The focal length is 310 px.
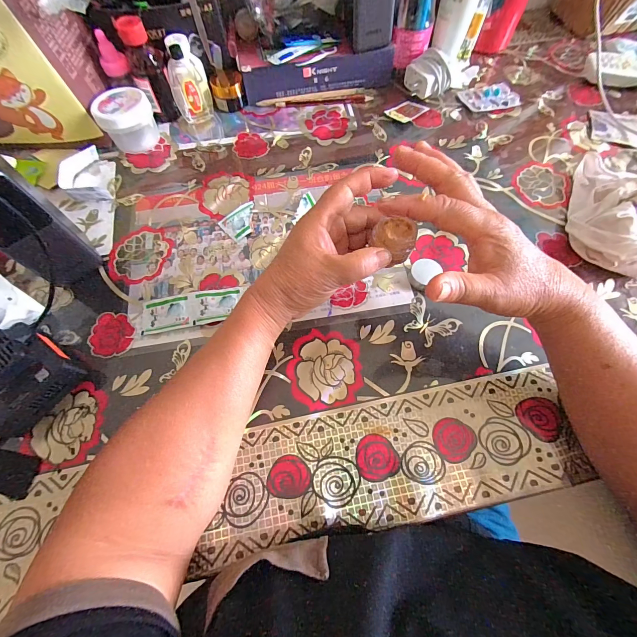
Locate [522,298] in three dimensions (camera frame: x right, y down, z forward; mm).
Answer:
(137, -13, 211)

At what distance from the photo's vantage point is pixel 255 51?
0.455m

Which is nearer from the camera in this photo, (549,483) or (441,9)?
(549,483)

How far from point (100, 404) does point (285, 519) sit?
0.201 m

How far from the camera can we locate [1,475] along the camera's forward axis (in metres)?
0.270

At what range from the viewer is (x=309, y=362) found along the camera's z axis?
30.9cm

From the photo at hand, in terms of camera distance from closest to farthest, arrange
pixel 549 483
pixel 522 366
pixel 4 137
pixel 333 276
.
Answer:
pixel 333 276 → pixel 549 483 → pixel 522 366 → pixel 4 137

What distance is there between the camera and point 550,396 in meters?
0.285

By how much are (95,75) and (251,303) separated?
0.400 meters

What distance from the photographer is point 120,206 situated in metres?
0.385

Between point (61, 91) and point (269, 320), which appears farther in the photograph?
point (61, 91)

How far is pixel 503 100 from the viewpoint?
17.83 inches

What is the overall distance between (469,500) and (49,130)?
611 mm

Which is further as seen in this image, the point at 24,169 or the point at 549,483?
the point at 24,169

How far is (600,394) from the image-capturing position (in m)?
0.233

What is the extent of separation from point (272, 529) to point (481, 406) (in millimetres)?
210

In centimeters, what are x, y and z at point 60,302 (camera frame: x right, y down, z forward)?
(-27.8, -1.8, 33.8)

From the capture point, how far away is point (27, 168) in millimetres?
410

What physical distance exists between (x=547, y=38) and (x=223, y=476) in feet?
2.567

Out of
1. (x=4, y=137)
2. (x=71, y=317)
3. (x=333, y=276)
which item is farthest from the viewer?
(x=4, y=137)

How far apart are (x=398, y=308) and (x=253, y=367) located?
16.6cm

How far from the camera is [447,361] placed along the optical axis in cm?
30.6

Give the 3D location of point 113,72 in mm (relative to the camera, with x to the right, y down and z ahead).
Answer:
(-257, -309, 394)
